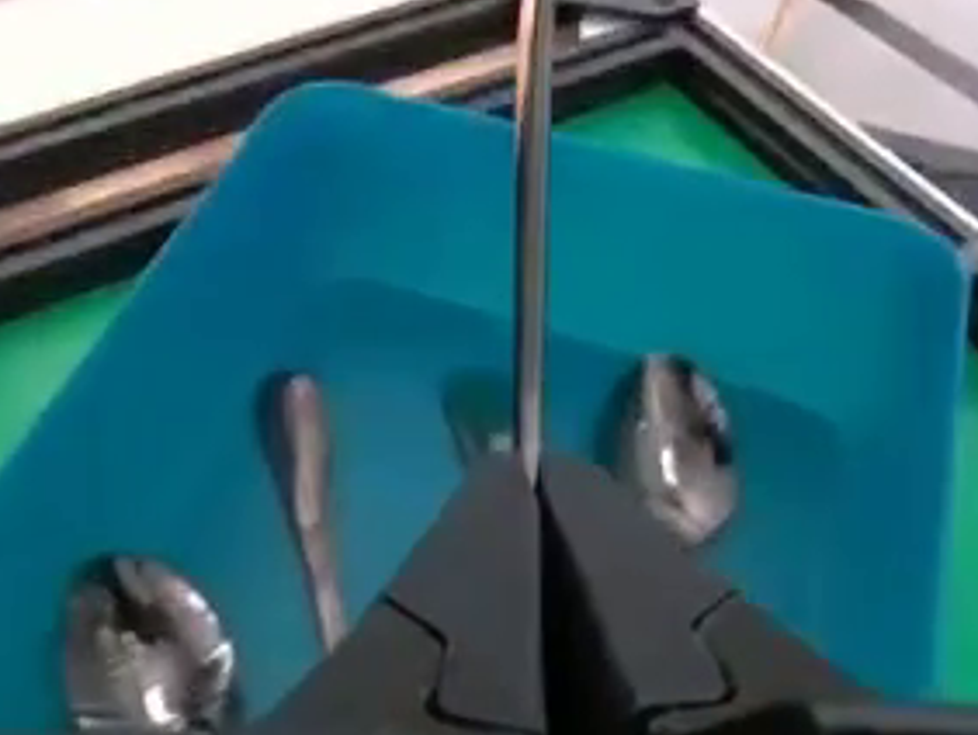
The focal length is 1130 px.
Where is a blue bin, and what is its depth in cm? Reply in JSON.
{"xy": [327, 275], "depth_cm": 35.2}
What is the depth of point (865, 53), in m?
1.885
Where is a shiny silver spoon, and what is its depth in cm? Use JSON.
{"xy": [150, 660], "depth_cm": 24.9}
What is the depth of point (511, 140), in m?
0.335
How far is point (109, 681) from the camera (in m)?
0.247
